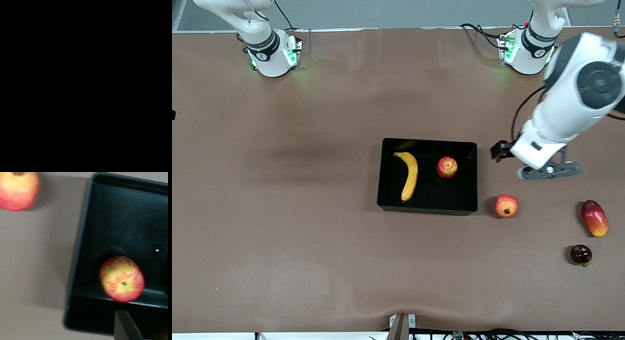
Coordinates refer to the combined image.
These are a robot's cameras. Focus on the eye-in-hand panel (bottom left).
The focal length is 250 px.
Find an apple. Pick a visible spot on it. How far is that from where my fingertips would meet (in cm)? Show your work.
Where the fingertips would meet: pixel (41, 324), depth: about 16.4 cm
Apple: pixel (121, 279), depth: about 40.3 cm
Ahead = object depth - fingertip depth = 40.3 - 16.4 = 23.9 cm
Right of the fingertips: about 11.6 cm
Down from the fingertips: about 1.7 cm
Total distance = sqrt(ahead^2 + right^2 + down^2) = sqrt(23.9^2 + 11.6^2 + 1.7^2) = 26.6 cm
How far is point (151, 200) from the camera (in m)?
0.440
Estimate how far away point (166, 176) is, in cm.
43.1
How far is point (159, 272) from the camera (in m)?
0.472
